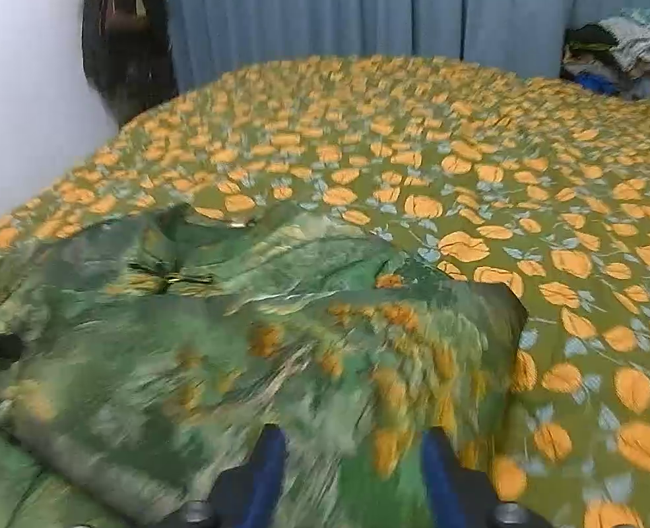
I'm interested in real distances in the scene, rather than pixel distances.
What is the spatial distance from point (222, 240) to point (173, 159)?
0.390 metres

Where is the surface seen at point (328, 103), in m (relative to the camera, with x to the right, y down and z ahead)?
(0.003, -0.380, 0.904)

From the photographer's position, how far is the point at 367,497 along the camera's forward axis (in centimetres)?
15.3

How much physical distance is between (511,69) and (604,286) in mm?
1948

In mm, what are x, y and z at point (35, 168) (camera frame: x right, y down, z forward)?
(-1538, -575, 1734)

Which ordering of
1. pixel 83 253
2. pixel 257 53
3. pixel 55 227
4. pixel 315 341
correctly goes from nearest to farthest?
pixel 315 341 → pixel 83 253 → pixel 55 227 → pixel 257 53

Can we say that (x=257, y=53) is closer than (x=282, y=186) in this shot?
No

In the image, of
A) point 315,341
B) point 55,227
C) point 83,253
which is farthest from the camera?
point 55,227

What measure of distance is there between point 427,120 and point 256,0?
6.053 ft

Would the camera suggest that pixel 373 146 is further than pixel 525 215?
Yes

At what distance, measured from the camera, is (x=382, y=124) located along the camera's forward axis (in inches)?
29.04

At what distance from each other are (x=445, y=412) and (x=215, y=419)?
119 mm

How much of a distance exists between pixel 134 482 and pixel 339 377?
0.121m

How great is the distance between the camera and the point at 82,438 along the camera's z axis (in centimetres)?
18.8

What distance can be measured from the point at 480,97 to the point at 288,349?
965 mm

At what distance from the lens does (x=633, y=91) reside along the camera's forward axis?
60.39 inches

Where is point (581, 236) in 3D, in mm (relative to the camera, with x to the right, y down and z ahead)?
(302, -44, 414)

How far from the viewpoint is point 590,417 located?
0.727ft

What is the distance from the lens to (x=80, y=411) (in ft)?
0.677

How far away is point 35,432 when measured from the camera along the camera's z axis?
0.195m

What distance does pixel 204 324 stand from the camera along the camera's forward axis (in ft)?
0.858

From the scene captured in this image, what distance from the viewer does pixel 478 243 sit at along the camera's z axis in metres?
0.401

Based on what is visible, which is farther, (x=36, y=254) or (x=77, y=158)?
(x=77, y=158)
